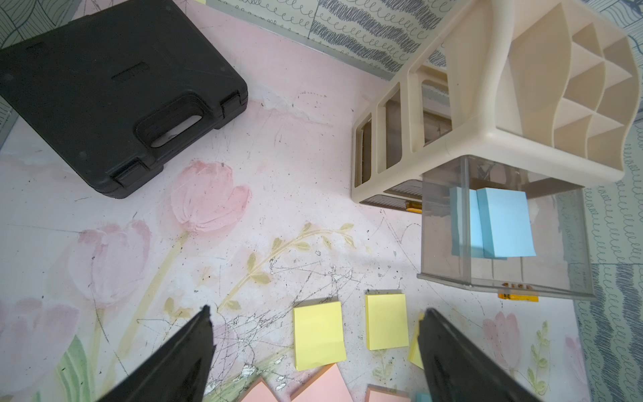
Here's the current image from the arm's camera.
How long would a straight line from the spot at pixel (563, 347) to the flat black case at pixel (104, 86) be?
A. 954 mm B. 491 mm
A
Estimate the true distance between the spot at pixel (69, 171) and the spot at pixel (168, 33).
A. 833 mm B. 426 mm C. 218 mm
C
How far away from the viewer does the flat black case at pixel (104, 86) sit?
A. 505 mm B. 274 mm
B
